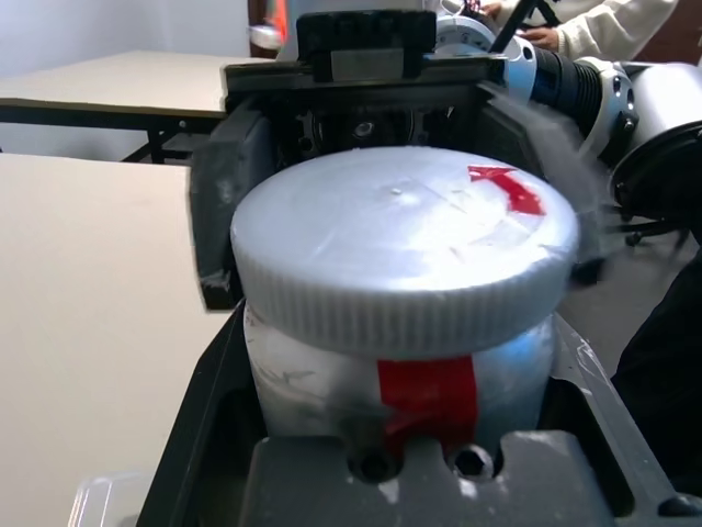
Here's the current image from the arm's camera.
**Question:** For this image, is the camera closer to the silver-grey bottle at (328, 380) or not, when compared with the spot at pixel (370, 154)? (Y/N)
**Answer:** Y.

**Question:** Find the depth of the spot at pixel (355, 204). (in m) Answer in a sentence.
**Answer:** The spot at pixel (355, 204) is at a depth of 0.080 m.

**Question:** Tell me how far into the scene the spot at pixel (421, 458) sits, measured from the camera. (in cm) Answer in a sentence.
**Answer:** In camera coordinates, the spot at pixel (421, 458) has a depth of 6.0 cm.

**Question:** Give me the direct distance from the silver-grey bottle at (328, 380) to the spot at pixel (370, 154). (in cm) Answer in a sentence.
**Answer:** The silver-grey bottle at (328, 380) and the spot at pixel (370, 154) sit about 5.4 cm from each other.

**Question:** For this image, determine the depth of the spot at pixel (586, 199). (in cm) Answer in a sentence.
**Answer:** From the lens, the spot at pixel (586, 199) is about 8.8 cm away.

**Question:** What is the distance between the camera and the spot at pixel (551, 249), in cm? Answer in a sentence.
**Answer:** From where the picture was taken, the spot at pixel (551, 249) is about 6.6 cm away.

